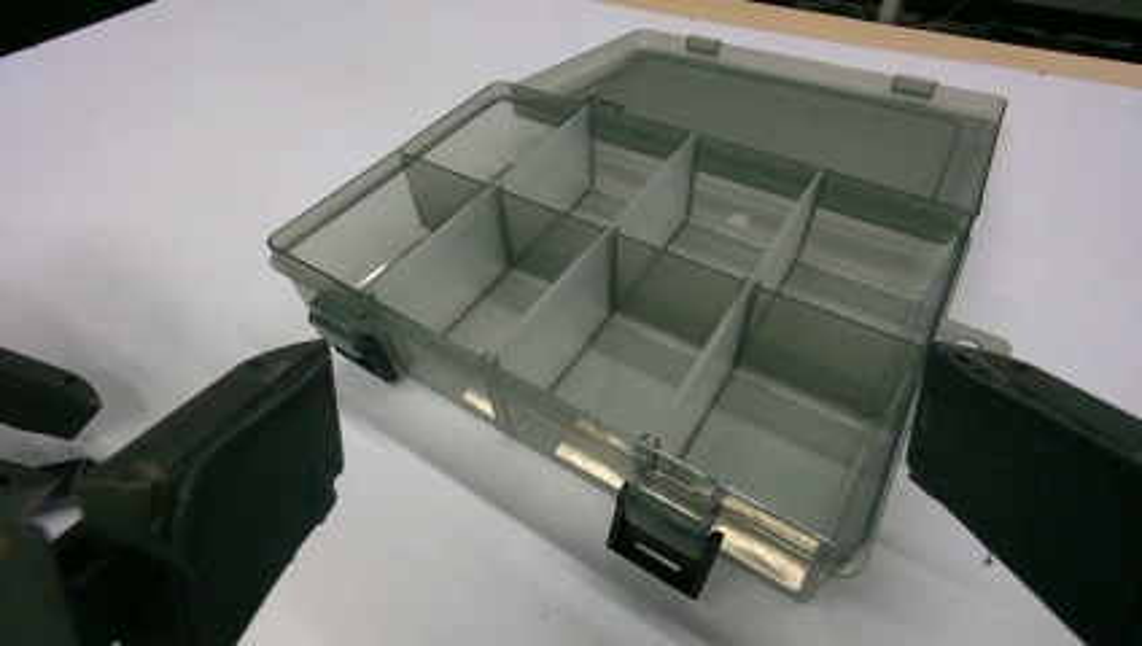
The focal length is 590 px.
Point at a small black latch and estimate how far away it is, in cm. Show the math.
Location: (672, 550)
Edges: (615, 516), (710, 568)
Size in the image = sqrt((710 - 615)**2 + (568 - 516)**2) = 108 px
Real size ~ 2.6 cm
Distance from the camera = focal length * real size / size in the image = 590 * 2.6 / 108 = 14.2 cm
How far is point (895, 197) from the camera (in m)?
0.19
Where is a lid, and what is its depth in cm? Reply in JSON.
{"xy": [898, 130], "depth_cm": 28.6}
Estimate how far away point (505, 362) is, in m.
0.17
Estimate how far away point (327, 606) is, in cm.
15.8
